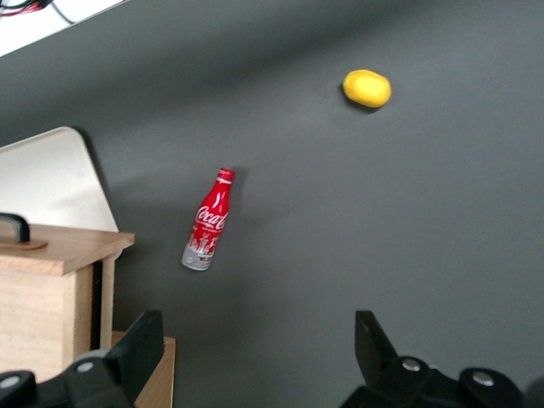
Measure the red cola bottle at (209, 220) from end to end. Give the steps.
Physical size ≈ 19.0 cm
Endpoints: (194, 268), (227, 169)
Size in the image = √((227 − 194)² + (268 − 169)²) = 104 px
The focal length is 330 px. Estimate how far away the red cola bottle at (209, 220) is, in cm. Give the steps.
Distance from the camera = focal length × physical size / size in the image = 330 × 19.0 / 104 = 60.3 cm
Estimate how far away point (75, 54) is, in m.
0.593
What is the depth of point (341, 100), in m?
0.588
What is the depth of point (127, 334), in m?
0.120
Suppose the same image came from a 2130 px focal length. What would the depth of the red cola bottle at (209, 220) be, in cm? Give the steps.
Distance from the camera = focal length × physical size / size in the image = 2130 × 19.0 / 104 = 389.1 cm
